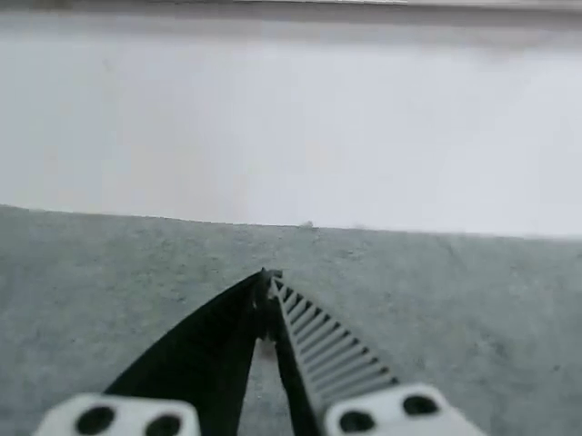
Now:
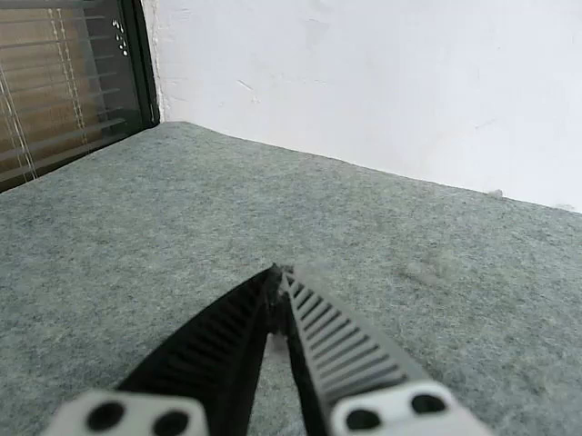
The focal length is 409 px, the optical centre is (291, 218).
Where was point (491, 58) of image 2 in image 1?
[273, 111]
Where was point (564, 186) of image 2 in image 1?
[355, 209]
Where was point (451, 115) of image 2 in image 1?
[253, 163]
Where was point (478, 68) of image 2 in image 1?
[265, 120]
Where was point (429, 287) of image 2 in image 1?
hidden
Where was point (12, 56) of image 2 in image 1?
out of view
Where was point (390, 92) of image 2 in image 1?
[195, 147]
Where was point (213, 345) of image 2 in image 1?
on the gripper
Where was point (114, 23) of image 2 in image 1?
out of view
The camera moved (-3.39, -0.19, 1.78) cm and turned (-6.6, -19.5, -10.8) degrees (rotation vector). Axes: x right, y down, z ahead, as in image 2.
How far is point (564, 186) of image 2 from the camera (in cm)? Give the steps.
In image 1: (355, 209)
Lens distortion: small
Without the rotation = (355, 209) rotated by (6.6, 19.5, 10.8) degrees = (518, 185)
Disparity in x = 518 - 564 = -46 px
Pixels from centre = 518 - 291 = 227 px
Depth = (focal length * move right - pixels from centre * move ahead) / disparity = (409 * (-3.39) - 227 * 1.78) / (-46) = (-1386.51 - 404.06) / (-46) = -1790.57 / (-46) = 38.9 cm
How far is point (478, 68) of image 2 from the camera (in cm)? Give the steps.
In image 1: (265, 120)
Lens distortion: small
Without the rotation = (265, 120) rotated by (6.6, 19.5, 10.8) degrees = (434, 73)
Disparity in x = 434 - 478 = -44 px
Pixels from centre = 434 - 291 = 143 px
Depth = (focal length * move right - pixels from centre * move ahead) / disparity = (409 * (-3.39) - 143 * 1.78) / (-44) = (-1386.51 - 254.54) / (-44) = -1641.05 / (-44) = 37.3 cm
